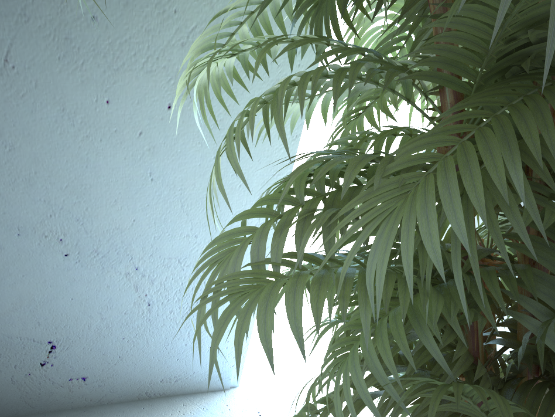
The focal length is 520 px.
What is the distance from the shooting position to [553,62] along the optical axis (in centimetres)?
55

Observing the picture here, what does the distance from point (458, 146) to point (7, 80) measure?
1180mm

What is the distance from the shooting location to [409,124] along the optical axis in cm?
115

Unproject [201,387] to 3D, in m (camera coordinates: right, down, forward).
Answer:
(-0.36, 0.84, 2.43)

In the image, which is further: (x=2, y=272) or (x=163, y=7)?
(x=2, y=272)

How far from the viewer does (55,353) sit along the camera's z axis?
6.58ft

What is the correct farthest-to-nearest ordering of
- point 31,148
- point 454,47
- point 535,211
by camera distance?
1. point 31,148
2. point 454,47
3. point 535,211

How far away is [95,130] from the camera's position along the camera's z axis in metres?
1.41

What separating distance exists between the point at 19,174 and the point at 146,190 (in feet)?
1.16

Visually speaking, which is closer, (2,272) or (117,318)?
(2,272)

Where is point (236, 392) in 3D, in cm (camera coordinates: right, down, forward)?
(-20, 87, 246)

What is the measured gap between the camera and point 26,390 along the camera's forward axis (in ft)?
6.94

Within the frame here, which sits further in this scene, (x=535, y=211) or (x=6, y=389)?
(x=6, y=389)

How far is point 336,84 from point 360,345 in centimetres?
27

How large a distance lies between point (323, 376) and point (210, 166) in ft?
3.62

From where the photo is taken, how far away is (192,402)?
7.72 ft

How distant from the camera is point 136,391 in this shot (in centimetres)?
232

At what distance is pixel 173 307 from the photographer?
6.56 ft

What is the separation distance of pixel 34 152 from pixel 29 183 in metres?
0.11

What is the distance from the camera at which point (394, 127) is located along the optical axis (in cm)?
69

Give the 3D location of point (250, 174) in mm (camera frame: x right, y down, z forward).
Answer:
(-85, -108, 1656)

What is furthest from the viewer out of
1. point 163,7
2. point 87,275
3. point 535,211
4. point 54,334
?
point 54,334

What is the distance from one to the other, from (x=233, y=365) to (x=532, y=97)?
6.94ft
